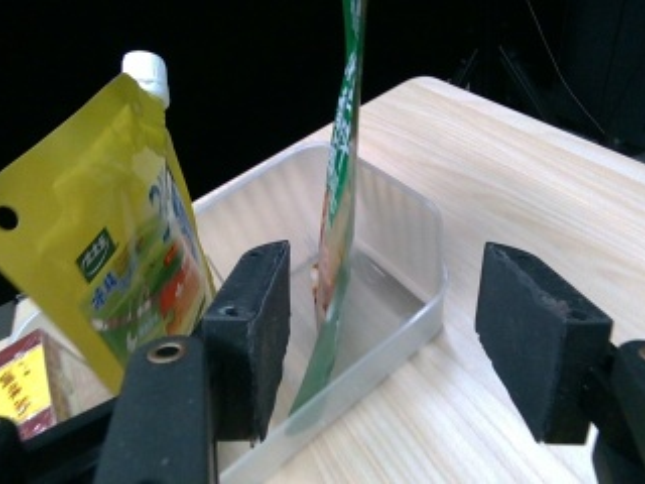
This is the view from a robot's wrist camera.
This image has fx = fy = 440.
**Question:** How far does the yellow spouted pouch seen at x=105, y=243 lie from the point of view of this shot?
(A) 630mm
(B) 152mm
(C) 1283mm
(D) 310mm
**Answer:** B

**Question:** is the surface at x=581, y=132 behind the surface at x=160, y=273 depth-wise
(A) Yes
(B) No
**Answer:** A

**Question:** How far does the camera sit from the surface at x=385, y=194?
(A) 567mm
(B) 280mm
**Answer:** B

